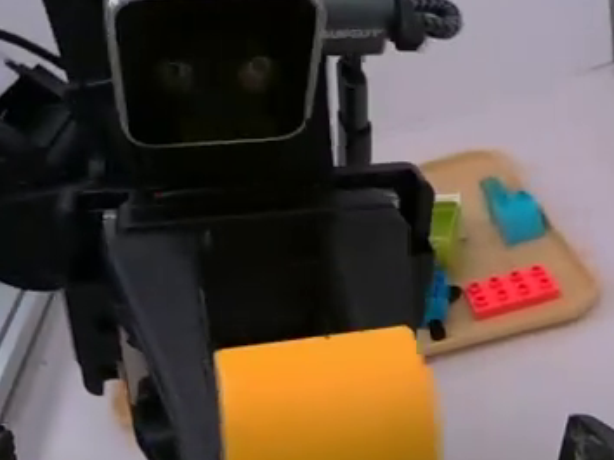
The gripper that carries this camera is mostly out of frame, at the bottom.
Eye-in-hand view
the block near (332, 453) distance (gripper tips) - 0.7 centimeters.
